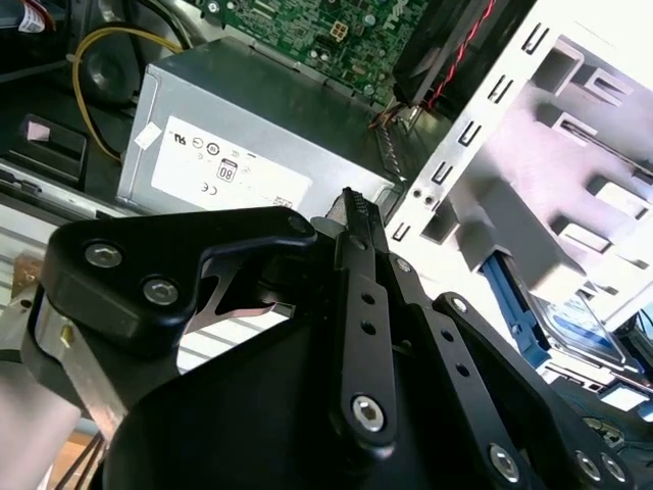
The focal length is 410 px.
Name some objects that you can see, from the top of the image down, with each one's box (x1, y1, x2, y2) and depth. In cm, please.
green circuit board: [219, 0, 428, 105]; 30.4 cm
yellow cable: [72, 27, 183, 161]; 27.6 cm
silver power supply: [117, 38, 395, 217]; 20.0 cm

